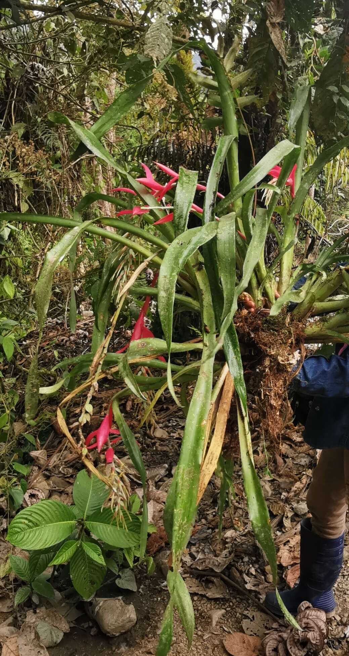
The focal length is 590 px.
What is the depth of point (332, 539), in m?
1.993
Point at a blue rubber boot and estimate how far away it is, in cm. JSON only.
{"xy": [313, 573], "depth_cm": 201.3}
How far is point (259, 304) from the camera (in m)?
1.418
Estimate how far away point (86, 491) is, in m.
1.966
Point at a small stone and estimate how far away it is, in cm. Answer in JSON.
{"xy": [113, 616], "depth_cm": 192.2}
